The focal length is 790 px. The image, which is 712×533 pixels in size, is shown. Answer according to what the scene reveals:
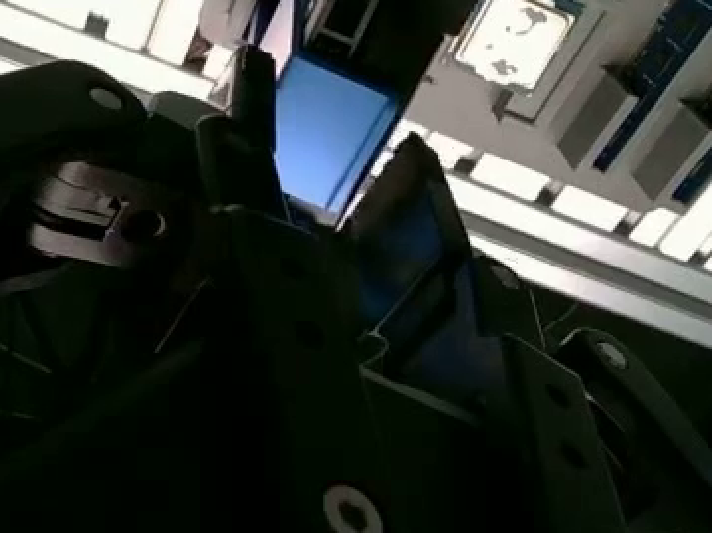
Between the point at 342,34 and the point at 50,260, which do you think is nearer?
the point at 50,260

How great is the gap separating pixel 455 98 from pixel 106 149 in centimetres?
22.0

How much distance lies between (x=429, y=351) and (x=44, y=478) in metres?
0.07

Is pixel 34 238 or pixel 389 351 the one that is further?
pixel 389 351

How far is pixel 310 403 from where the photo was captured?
75mm

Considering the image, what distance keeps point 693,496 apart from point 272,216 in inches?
2.51

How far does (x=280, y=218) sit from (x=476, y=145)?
229 millimetres

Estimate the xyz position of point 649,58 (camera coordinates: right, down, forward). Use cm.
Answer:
(10.6, -7.6, 29.3)

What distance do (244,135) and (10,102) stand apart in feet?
0.12

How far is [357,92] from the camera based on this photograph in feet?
0.45

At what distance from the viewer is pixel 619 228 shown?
14.24 inches

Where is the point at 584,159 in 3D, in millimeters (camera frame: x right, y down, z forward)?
(84, -40, 300)

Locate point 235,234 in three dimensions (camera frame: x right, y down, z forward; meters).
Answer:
(-0.014, -0.004, 0.090)

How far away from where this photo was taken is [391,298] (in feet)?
0.43

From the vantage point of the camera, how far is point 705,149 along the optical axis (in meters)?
0.30

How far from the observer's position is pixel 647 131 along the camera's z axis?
1.042 ft

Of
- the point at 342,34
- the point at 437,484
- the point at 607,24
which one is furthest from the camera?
the point at 607,24

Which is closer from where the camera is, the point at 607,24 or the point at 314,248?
the point at 314,248

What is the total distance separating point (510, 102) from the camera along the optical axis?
298 millimetres

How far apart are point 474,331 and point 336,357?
0.114ft

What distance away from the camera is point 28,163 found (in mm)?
89

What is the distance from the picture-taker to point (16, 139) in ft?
0.29

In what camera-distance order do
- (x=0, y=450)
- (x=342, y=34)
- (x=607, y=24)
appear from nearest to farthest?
(x=0, y=450), (x=342, y=34), (x=607, y=24)
